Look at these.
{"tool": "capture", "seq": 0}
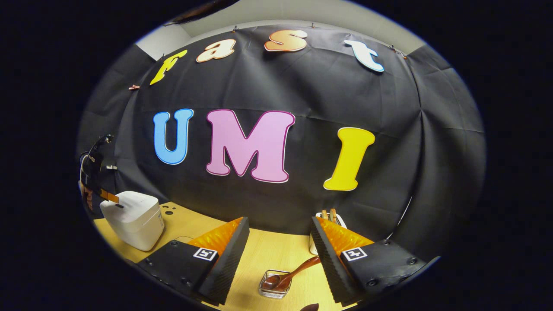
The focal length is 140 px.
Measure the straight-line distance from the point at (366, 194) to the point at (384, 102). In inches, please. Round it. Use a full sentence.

Between the point at (366, 194) and the point at (384, 102), the distance is 19 inches.

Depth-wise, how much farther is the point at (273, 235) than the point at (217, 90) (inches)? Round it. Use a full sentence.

The point at (273, 235) is farther from the camera than the point at (217, 90) by 4 inches.

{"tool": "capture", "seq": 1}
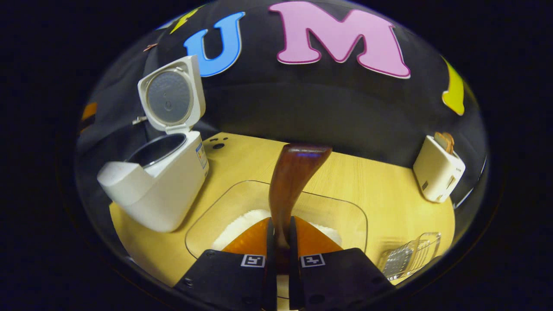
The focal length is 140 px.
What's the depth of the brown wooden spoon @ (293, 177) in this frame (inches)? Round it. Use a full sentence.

The estimated depth of the brown wooden spoon @ (293, 177) from the camera is 3 inches.

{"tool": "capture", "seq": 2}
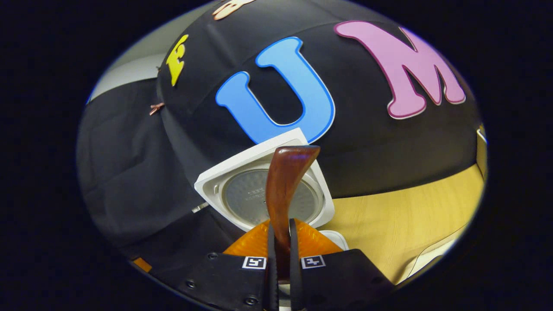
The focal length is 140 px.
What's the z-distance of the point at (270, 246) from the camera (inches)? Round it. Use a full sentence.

The point at (270, 246) sits 3 inches from the camera.

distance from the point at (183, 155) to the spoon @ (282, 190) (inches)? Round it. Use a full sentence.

The Euclidean distance from the point at (183, 155) to the spoon @ (282, 190) measures 22 inches.

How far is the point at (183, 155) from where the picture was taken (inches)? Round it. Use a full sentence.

The depth of the point at (183, 155) is 19 inches.

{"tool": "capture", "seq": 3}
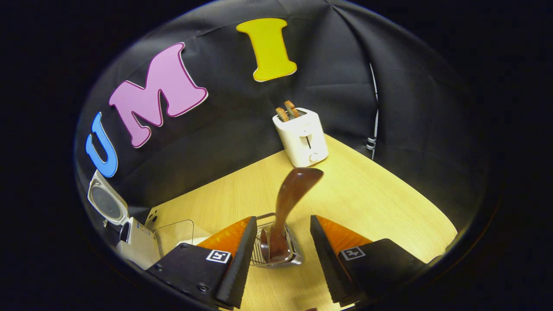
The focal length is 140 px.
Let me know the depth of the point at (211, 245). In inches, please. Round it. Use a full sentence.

The camera's distance to the point at (211, 245) comes out to 3 inches.

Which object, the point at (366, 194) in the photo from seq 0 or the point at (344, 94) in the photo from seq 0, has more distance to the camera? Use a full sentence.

Between the point at (366, 194) in the photo from seq 0 and the point at (344, 94) in the photo from seq 0, the greater distance from the camera belongs to the point at (366, 194) in the photo from seq 0.

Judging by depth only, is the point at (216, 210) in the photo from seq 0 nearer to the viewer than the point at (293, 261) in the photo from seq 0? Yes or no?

No.

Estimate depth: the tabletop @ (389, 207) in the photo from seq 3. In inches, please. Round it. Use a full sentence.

Along the camera's viewing axis, the tabletop @ (389, 207) in the photo from seq 3 is 8 inches out.

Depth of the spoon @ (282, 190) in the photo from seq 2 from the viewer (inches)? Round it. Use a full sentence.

In camera coordinates, the spoon @ (282, 190) in the photo from seq 2 has a depth of 3 inches.

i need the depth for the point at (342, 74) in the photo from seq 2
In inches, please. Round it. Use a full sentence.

The picture puts the point at (342, 74) in the photo from seq 2 at a depth of 8 inches.

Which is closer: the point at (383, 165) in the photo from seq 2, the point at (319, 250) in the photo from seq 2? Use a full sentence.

The point at (383, 165) in the photo from seq 2 and the point at (319, 250) in the photo from seq 2 differ in depth, and the closer of them is the point at (319, 250) in the photo from seq 2.

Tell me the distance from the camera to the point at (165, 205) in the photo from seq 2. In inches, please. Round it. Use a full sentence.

The depth of the point at (165, 205) in the photo from seq 2 is 18 inches.

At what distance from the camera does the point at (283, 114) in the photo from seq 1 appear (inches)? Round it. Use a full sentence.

The camera sees the point at (283, 114) in the photo from seq 1 at a depth of 18 inches.

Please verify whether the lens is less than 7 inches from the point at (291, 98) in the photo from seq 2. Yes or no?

No.

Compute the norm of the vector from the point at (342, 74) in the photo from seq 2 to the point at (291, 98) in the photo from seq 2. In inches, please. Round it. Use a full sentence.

A straight line from the point at (342, 74) in the photo from seq 2 to the point at (291, 98) in the photo from seq 2 would be 5 inches long.

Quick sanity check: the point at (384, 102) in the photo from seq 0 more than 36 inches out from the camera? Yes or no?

No.

